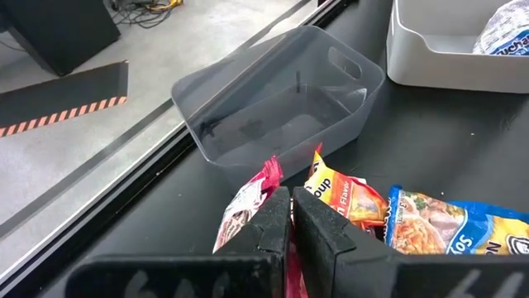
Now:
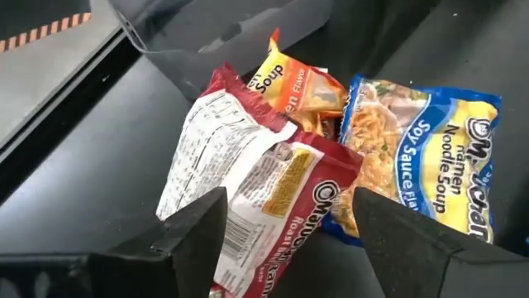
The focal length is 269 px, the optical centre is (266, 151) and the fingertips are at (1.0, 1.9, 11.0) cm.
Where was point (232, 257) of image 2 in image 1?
out of view
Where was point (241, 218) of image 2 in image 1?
out of view
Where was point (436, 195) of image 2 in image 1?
out of view
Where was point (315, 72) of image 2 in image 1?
[357, 184]
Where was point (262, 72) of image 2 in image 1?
[312, 184]
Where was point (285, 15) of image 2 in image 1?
[328, 133]
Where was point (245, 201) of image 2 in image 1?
out of view
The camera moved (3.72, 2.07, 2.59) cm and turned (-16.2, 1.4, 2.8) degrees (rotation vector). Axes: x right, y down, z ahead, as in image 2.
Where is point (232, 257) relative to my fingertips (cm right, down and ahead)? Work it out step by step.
In image 1: out of view, so can't triangulate
Depth ≈ 15.8 cm
Right of the camera = (x - centre x) · depth / focal length = (232 - 266) · 15.8 / 269 = -2.0 cm
Down from the camera = (y - centre y) · depth / focal length = (257 - 151) · 15.8 / 269 = 6.2 cm
From the fingertips = (right, down, depth) - fingertips = (-2.0, 6.2, 15.8) - (1.0, 1.9, 11.0) = (-3.0, 4.3, 4.8) cm
Is that point where the fingertips would close? no
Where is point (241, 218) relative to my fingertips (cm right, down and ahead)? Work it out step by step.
In image 1: out of view, so can't triangulate
Depth ≈ 14.8 cm
Right of the camera = (x - centre x) · depth / focal length = (241 - 266) · 14.8 / 269 = -1.4 cm
Down from the camera = (y - centre y) · depth / focal length = (218 - 151) · 14.8 / 269 = 3.7 cm
From the fingertips = (right, down, depth) - fingertips = (-1.4, 3.7, 14.8) - (1.0, 1.9, 11.0) = (-2.4, 1.8, 3.8) cm
Is that point where the fingertips would close? no
